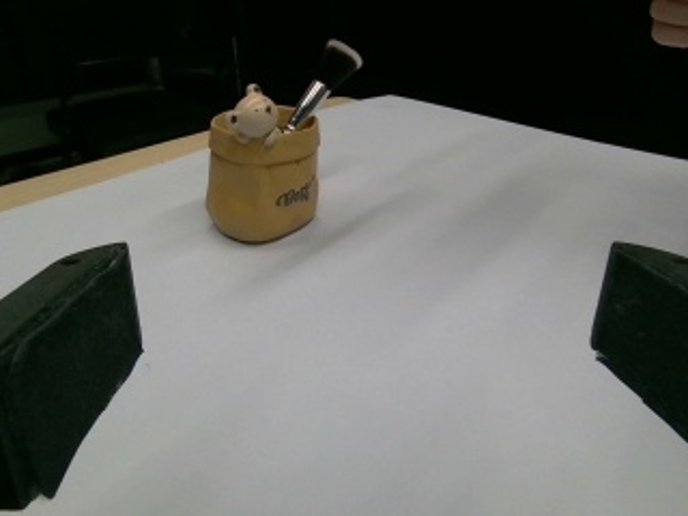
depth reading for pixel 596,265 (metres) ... 0.33
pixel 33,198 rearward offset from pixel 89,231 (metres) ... 0.08
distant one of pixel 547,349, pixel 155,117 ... pixel 155,117
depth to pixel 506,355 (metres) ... 0.25
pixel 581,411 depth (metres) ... 0.22
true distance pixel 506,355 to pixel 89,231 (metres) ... 0.29
